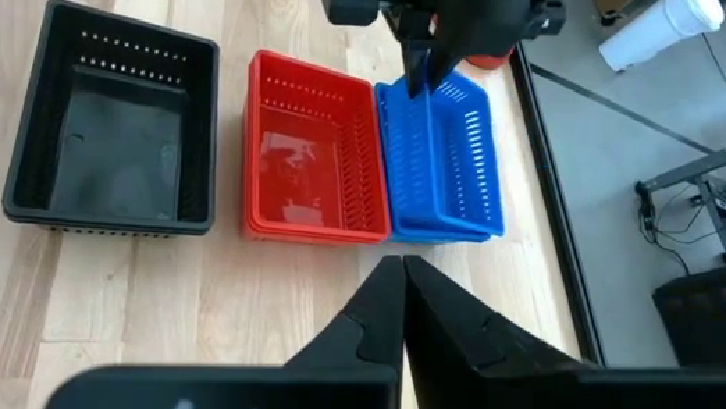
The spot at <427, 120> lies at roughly 37.8 centimeters from the camera.
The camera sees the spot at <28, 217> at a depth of 24.0 centimeters.
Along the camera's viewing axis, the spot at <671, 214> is 266.3 centimeters out.
